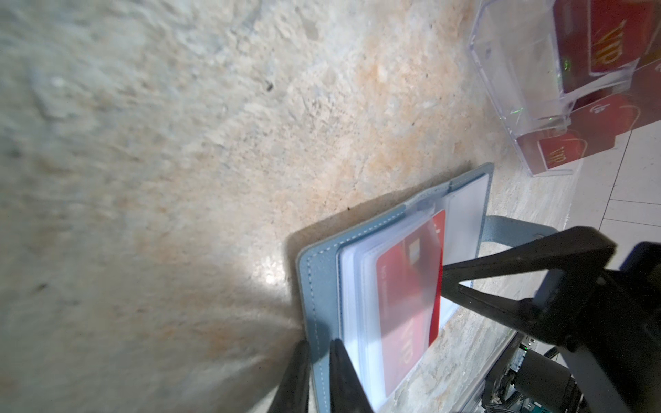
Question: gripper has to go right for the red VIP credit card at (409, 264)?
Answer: Yes.

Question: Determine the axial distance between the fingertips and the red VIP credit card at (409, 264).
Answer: Approx. 27 millimeters.

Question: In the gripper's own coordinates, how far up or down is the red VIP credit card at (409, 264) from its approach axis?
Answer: Looks like 21 millimeters up.

